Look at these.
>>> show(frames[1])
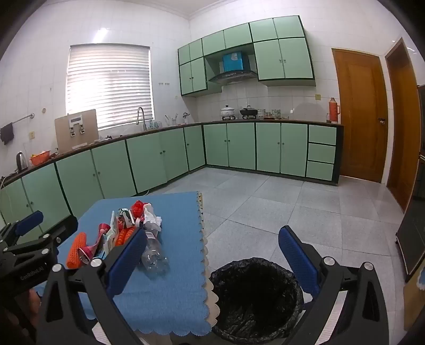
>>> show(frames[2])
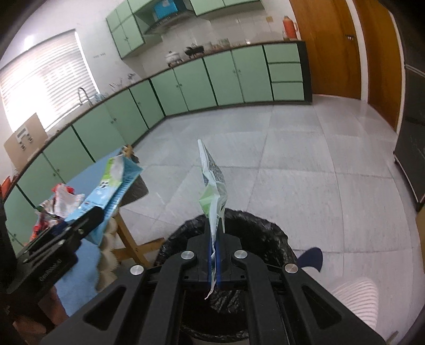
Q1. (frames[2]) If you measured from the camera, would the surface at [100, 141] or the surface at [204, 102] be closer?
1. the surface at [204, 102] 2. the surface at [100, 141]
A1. 2.

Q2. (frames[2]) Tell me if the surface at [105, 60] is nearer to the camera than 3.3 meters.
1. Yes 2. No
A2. 1.

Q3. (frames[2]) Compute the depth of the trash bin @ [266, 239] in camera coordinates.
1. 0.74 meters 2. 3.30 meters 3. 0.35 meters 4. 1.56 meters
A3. 3.

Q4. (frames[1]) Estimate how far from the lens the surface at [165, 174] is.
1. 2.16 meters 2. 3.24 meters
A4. 1.

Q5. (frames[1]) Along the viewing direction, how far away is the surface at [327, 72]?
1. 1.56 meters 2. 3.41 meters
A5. 1.

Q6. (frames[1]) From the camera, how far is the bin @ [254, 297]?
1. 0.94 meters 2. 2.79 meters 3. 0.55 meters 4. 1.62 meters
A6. 3.

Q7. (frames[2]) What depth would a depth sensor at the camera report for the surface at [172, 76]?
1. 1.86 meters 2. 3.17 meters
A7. 1.

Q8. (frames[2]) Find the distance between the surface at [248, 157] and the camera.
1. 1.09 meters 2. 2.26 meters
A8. 1.

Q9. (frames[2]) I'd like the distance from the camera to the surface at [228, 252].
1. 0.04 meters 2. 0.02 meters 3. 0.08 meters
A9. 3.

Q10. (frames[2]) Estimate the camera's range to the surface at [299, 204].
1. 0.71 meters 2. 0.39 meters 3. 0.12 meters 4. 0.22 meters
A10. 1.

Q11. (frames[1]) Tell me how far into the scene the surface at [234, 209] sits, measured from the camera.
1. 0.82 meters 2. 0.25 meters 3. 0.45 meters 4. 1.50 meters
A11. 4.

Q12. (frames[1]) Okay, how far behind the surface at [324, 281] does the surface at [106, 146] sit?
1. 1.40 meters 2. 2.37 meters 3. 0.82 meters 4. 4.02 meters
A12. 1.

